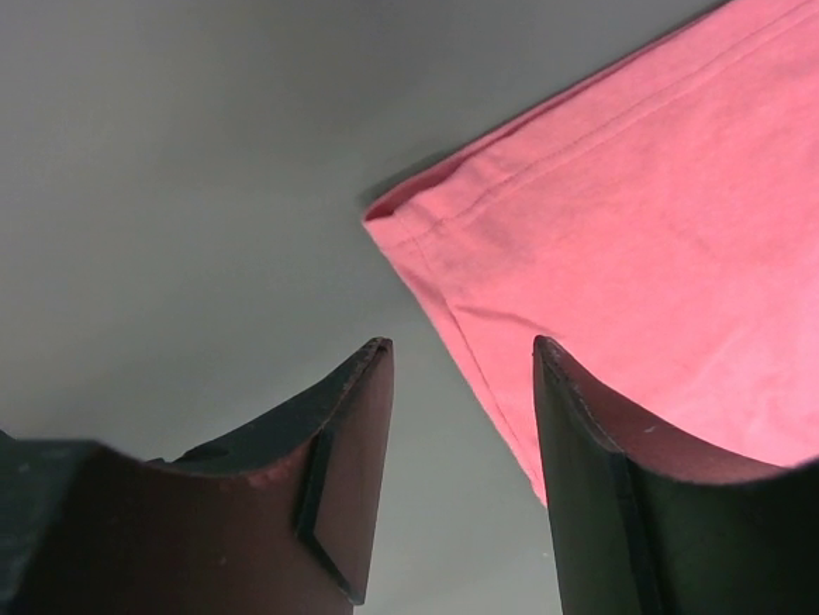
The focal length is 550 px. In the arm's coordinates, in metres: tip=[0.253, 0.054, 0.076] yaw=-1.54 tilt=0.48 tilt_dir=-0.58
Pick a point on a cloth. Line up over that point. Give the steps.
Cloth: at (686, 220)
Where the gripper would land: (415, 259)
Offset right in the picture ≈ 0.113 m
Offset up in the picture ≈ 0.002 m
Picture right, in the arm's axes = (cos(yaw), sin(yaw)) = (cos(-1.54), sin(-1.54)) = (0.031, -1.000)
Picture up, in the arm's axes = (-sin(yaw), cos(yaw)) = (1.000, 0.031)
Move = offset right × picture right + offset up × picture up = 0.113 × (0.031, -1.000) + 0.002 × (1.000, 0.031) = (0.006, -0.113) m
Goal = tip + move = (0.253, 0.054) + (0.006, -0.113) = (0.259, -0.059) m
Length of the move = √(0.006² + (-0.113)²) = 0.113 m
Lined up to begin with (within 0.02 m)? 0.113 ≥ 0.02, so no
